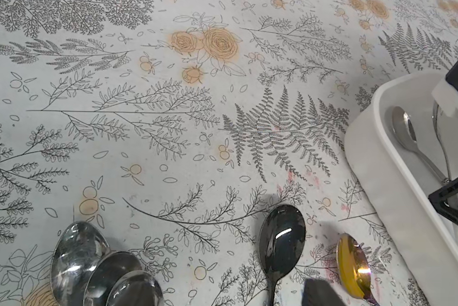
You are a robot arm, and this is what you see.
**Question:** Suppose the white storage box near (393, 149) gets nudged to the right in the picture; would it end up more centred?
A: no B: yes
**Answer:** A

**Question:** From the camera's perspective, is 'to the left of the black spoon near (281, 241)' a wrong description of where the gold spoon near (353, 270) is?
A: no B: yes
**Answer:** B

**Question:** Would light from a torch held at the gold spoon near (353, 270) have to travel right or left across the picture to reach the black spoon near (281, 241)?
A: left B: right
**Answer:** A

**Question:** Relative to the white storage box near (393, 149), is steering to the left a move away from or toward it?
A: away from B: toward
**Answer:** A

